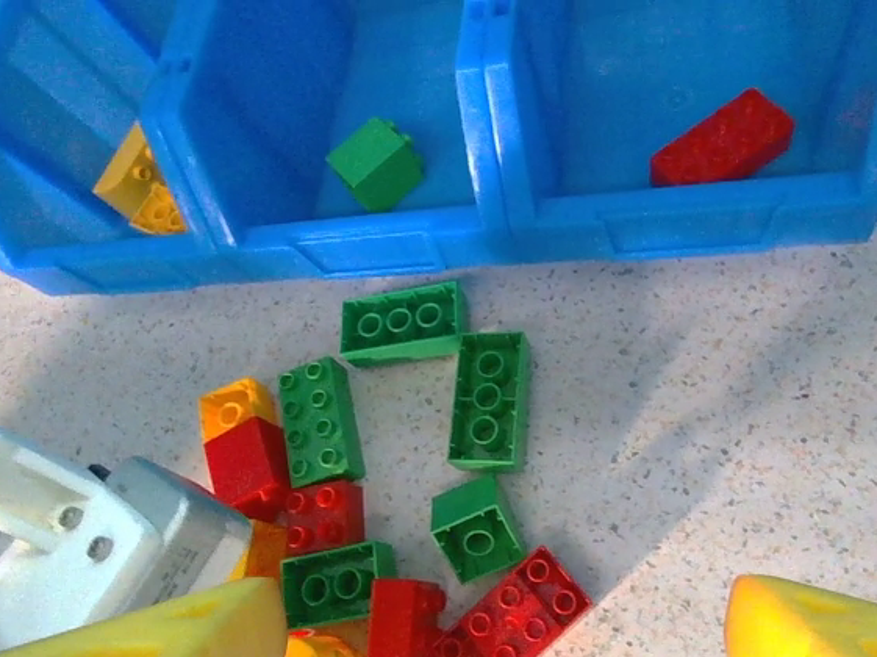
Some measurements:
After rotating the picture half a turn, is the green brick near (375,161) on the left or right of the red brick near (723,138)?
right

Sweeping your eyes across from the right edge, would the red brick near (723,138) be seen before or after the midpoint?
before

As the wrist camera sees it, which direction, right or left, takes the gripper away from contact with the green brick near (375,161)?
right

